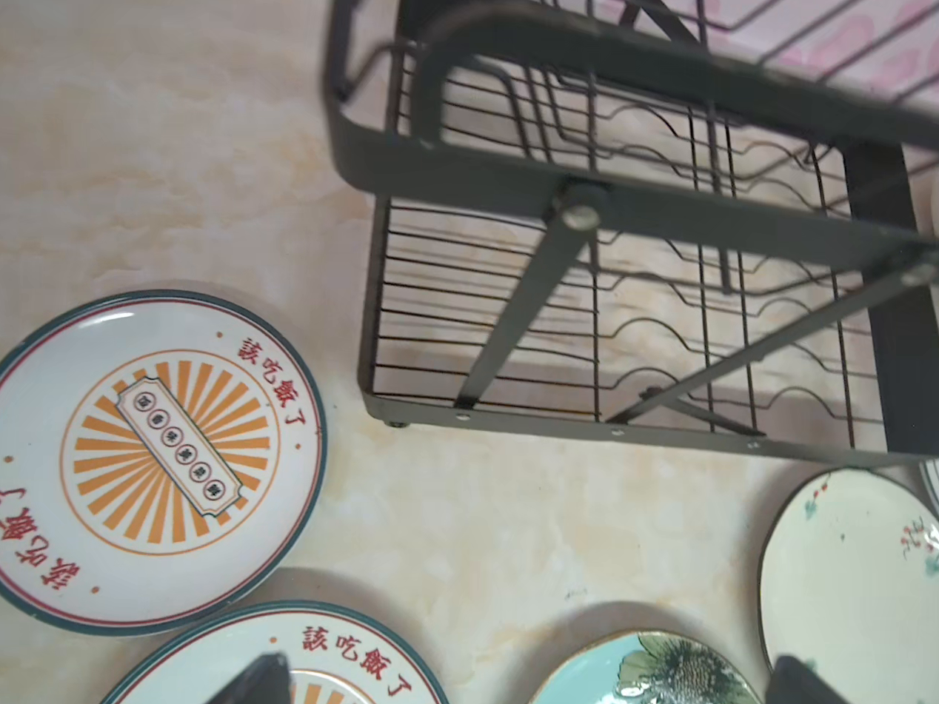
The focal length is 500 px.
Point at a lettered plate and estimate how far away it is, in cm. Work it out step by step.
Pixel: (138, 454)
Edges: (77, 308), (200, 617)
Span in pixels = sqrt((200 - 77)^2 + (617 - 308)^2) = 333 px
Physical span: about 17.9 cm
Distance = focal length * physical span / span in pixels = 500 * 17.9 / 333 = 26.9 cm
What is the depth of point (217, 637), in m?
0.264
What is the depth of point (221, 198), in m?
0.334
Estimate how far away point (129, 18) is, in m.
0.346
